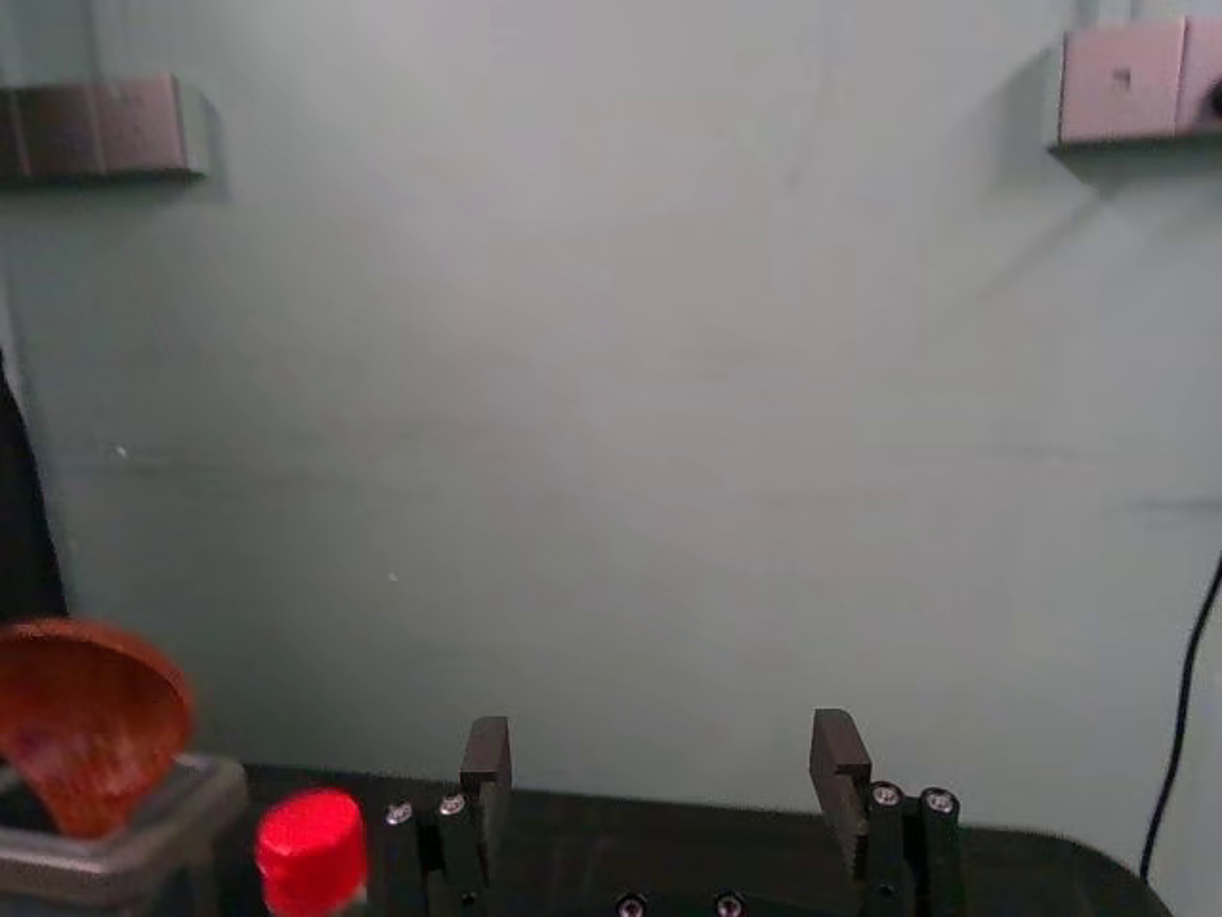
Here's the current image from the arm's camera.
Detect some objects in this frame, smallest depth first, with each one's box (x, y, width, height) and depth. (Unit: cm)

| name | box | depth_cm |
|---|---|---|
| red cap bottle | [256, 789, 113, 128] | 22.0 |
| clear plastic container | [0, 755, 248, 162] | 23.4 |
| pink wall socket | [1060, 19, 128, 124] | 62.8 |
| pink wall socket | [92, 75, 95, 97] | 74.1 |

